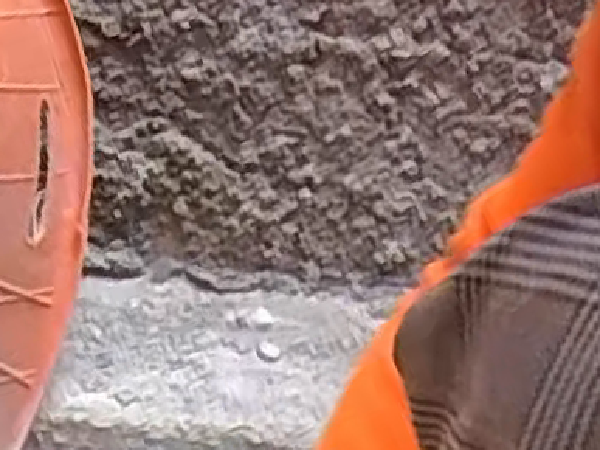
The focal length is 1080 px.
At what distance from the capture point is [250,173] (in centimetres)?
79.5

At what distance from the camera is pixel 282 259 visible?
0.833 meters

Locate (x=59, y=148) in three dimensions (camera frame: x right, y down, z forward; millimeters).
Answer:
(-155, -49, 681)

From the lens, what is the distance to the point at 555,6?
0.773 m

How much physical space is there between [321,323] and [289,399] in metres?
0.097

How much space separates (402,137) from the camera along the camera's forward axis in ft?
2.622

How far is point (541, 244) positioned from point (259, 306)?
2.001ft

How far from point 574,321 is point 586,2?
23.79 inches

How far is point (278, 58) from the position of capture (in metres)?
0.758

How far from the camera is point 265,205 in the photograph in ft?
2.656

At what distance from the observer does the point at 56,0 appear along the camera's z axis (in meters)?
0.692

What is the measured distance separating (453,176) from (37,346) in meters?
0.331

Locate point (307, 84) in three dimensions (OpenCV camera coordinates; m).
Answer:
(0.005, -0.100, 0.771)

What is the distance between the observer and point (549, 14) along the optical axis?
77.5cm

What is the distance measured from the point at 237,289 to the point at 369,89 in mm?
185

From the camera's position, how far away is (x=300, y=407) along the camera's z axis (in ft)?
2.465

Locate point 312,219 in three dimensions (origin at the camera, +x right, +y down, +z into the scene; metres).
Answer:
(0.008, -0.005, 0.822)
